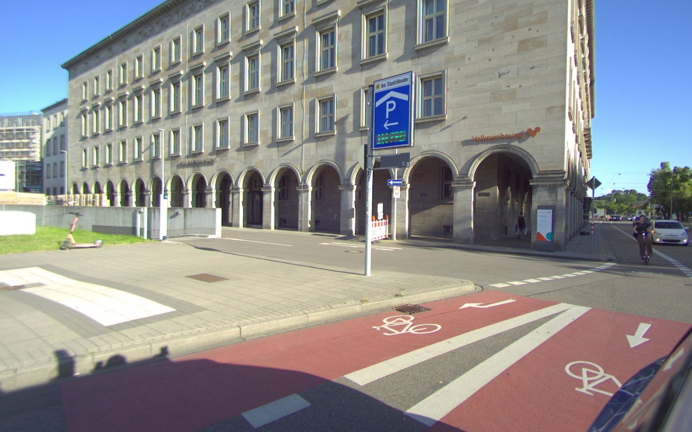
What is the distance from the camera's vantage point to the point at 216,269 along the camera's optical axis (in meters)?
8.22

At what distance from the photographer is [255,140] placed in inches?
1072

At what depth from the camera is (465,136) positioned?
17936mm

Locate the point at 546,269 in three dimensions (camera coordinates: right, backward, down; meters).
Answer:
(5.88, -10.61, 1.51)

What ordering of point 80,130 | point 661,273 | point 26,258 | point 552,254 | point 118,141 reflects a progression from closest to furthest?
point 26,258
point 661,273
point 552,254
point 118,141
point 80,130

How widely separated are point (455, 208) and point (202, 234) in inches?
518

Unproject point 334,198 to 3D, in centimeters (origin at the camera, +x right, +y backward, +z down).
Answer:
(-88, -2696, -127)

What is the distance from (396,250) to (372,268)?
5504 millimetres

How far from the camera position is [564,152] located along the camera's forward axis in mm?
15549

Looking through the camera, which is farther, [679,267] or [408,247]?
[408,247]

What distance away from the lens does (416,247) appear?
16.2 metres

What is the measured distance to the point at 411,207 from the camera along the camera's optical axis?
23.4 m

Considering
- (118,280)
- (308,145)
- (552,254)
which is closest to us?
(118,280)

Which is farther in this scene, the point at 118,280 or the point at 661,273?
the point at 661,273

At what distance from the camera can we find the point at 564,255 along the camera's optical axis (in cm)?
1439

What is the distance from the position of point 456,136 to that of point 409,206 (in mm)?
4346

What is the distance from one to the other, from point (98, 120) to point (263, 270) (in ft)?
151

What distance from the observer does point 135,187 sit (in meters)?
38.4

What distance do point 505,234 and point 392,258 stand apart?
12803mm

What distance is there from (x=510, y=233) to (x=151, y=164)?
109ft

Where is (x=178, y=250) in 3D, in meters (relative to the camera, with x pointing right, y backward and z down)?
(-5.65, -12.03, 1.11)

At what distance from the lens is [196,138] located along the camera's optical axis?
31664 millimetres

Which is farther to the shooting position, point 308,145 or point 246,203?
point 246,203
